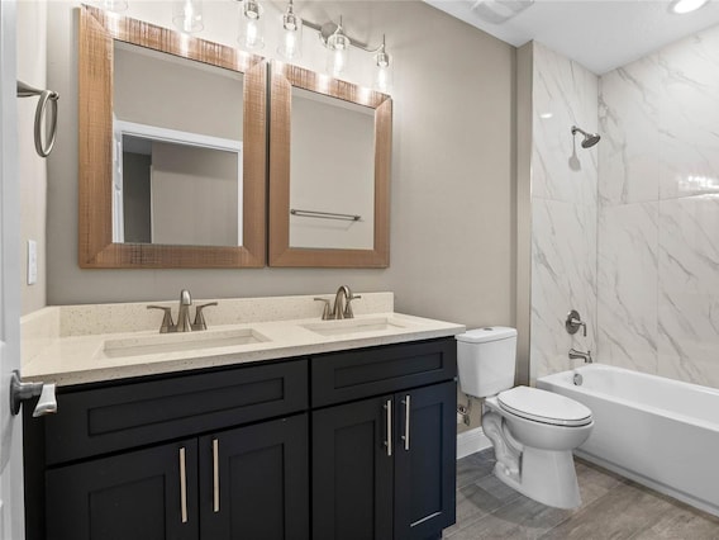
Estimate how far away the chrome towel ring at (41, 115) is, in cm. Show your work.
Edges: (44, 89), (39, 157)
True size: about 16.7 cm
Size in pixels = sqrt((44 - 39)^2 + (157 - 89)^2) = 68 px
Focal length: about 400 px
Depth = focal length * true size / size in pixels = 400 * 16.7 / 68 = 98.2 cm
